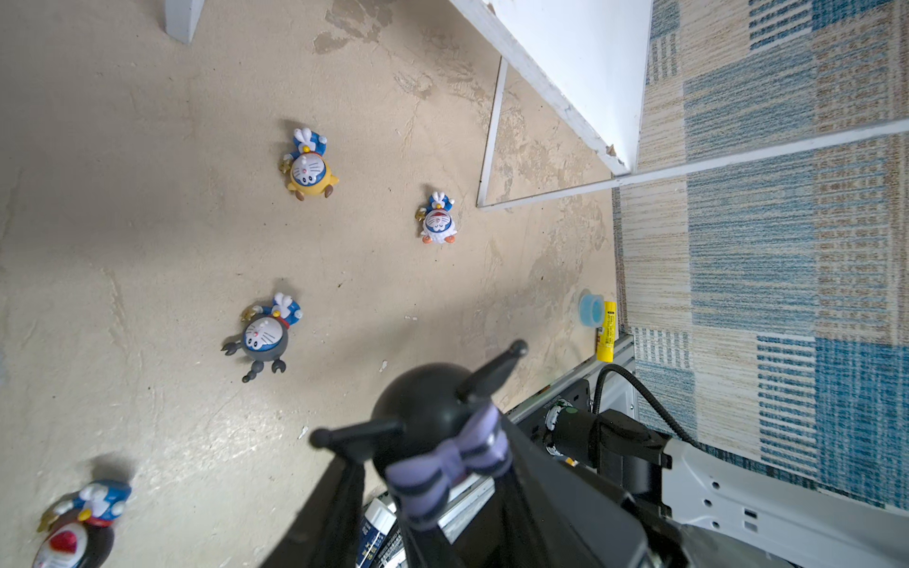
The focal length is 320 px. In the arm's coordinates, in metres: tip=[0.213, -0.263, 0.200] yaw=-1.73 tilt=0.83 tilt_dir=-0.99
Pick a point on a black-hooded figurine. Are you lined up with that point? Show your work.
Black-hooded figurine: at (423, 419)
Going straight down, the gripper lands at: (286, 366)
Error right in the picture ≈ -0.012 m (measured parallel to the ground, though from here the point appears right of the landing spot)
Error up in the picture ≈ 0.015 m (measured parallel to the ground, though from here the point appears below the landing spot)
Picture right, in the arm's axes = (cos(yaw), sin(yaw)) = (cos(-1.73), sin(-1.73)) = (-0.159, -0.987)
Picture up, in the arm's axes = (-sin(yaw), cos(yaw)) = (0.987, -0.159)
Move = error right × picture right + error up × picture up = -0.012 × (-0.159, -0.987) + 0.015 × (0.987, -0.159) = (0.017, 0.009) m
Goal = tip + move = (0.213, -0.263) + (0.017, 0.009) = (0.230, -0.254) m
Distance to move = √(0.017² + 0.009²) = 0.019 m
Lined up (within 0.02 m)? 0.019 < 0.02, so yes
